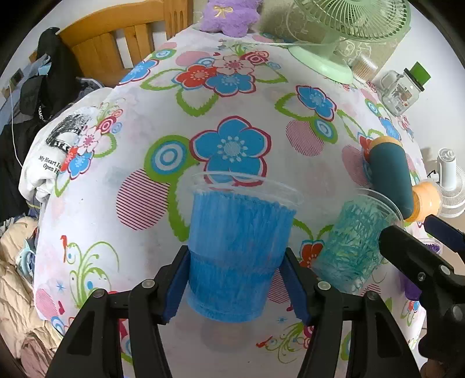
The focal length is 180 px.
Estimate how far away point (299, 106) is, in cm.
21.9
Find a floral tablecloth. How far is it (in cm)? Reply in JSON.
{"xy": [145, 174], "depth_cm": 16.2}
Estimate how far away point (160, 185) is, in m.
0.161
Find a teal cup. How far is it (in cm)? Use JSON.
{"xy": [354, 247], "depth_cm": 11.4}
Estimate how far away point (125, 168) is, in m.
0.161
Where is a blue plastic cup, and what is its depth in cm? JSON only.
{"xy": [238, 250], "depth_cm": 8.6}
